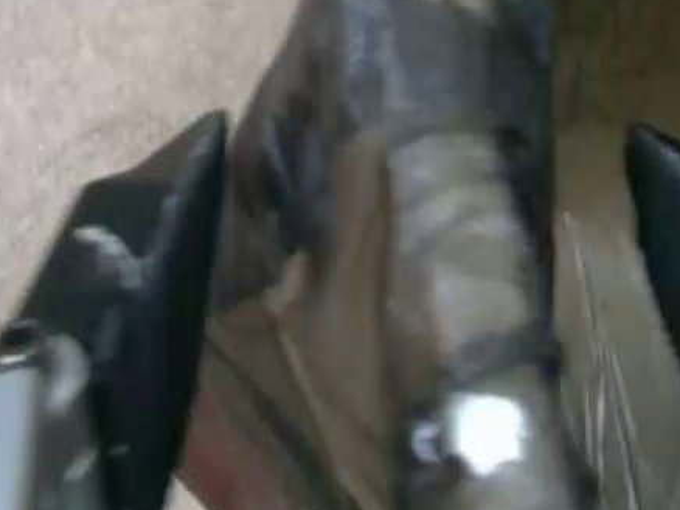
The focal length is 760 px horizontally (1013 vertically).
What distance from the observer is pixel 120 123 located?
0.323 meters

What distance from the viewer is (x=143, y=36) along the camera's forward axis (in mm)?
335

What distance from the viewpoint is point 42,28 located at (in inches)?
13.01

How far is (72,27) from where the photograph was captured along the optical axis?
332mm

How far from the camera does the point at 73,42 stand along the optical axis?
33.0 centimetres

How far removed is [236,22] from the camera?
0.344 meters

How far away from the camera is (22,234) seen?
30.3 centimetres

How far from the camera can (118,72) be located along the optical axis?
0.329 meters
